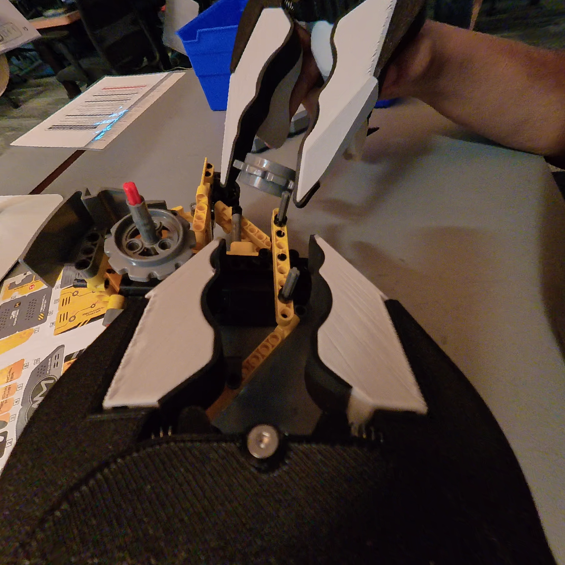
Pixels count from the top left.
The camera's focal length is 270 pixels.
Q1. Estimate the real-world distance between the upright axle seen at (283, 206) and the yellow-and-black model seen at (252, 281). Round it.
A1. 4 cm

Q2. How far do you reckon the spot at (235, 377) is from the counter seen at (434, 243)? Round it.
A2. 19 cm

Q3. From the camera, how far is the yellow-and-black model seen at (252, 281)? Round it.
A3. 15 cm

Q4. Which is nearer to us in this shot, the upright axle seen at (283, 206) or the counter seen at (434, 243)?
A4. The upright axle

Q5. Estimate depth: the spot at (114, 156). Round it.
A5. 38 cm

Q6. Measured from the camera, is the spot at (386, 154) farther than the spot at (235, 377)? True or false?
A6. True

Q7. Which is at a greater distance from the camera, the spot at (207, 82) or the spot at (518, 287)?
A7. The spot at (207, 82)

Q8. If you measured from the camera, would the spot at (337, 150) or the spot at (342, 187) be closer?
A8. The spot at (337, 150)

